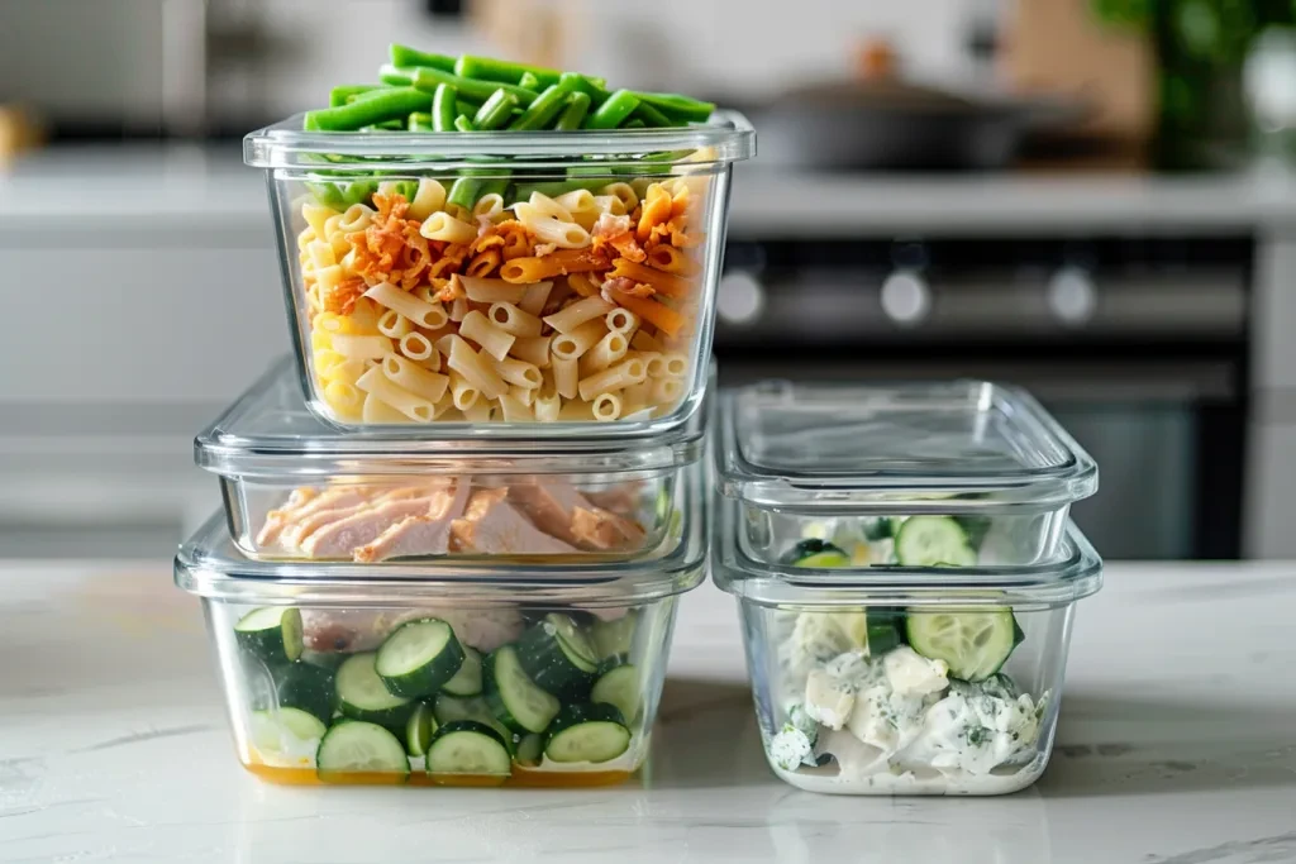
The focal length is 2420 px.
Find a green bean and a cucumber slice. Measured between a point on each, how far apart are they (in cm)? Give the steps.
Green bean: pixel (370, 110), depth ≈ 82.1 cm
Cucumber slice: pixel (965, 640), depth ≈ 77.9 cm
Gap in the image plane ≈ 26.3 cm
Depth gap = 82.1 − 77.9 = 4.2 cm
Straight-line distance = √(gap in the image plane² + depth gap²) = √(26.3² + 4.2²) = 26.6 cm
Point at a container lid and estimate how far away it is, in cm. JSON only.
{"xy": [447, 576], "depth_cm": 77.9}
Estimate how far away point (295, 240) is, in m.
0.802
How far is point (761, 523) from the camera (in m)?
0.812
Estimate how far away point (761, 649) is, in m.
0.795
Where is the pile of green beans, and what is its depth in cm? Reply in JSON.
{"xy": [491, 99], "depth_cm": 80.3}
